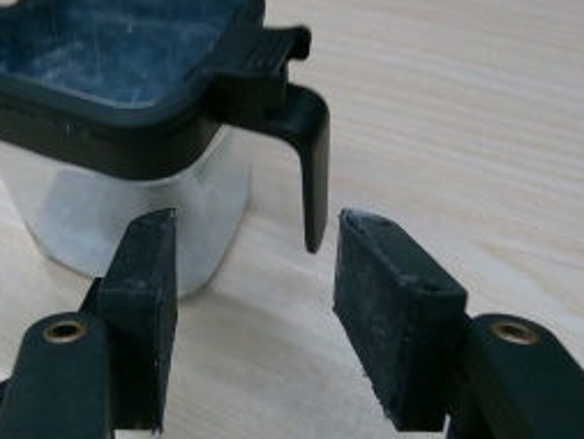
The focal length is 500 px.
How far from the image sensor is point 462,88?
26.9 centimetres

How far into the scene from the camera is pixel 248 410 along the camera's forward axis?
156 mm

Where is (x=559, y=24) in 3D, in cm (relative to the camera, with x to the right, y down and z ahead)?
(15.2, -11.3, 31.5)

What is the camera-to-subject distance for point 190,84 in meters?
0.12

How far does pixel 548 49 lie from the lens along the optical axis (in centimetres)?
29.7

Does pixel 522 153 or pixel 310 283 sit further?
pixel 522 153

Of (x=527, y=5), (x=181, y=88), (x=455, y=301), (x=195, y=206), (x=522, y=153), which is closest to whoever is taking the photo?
(x=455, y=301)

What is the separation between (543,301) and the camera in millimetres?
193

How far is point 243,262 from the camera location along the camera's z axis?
0.19 meters

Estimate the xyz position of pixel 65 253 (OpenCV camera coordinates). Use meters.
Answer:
(-0.080, 0.012, 0.167)

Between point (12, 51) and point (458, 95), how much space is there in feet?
0.69

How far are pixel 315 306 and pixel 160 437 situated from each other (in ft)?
0.22

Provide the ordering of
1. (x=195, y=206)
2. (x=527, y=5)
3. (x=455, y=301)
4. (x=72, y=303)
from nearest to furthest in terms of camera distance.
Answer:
(x=455, y=301) → (x=195, y=206) → (x=72, y=303) → (x=527, y=5)

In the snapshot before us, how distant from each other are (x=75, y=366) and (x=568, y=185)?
225 millimetres

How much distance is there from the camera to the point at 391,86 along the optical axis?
265mm

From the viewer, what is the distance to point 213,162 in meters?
0.14

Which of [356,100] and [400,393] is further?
[356,100]

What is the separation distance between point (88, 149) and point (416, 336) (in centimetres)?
8.7

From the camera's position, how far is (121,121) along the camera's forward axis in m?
0.11

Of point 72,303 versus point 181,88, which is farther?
point 72,303

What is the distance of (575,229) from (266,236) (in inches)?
4.80

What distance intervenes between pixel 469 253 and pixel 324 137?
0.09 metres

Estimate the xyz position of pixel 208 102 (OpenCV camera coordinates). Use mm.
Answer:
(-21, -29, 124)
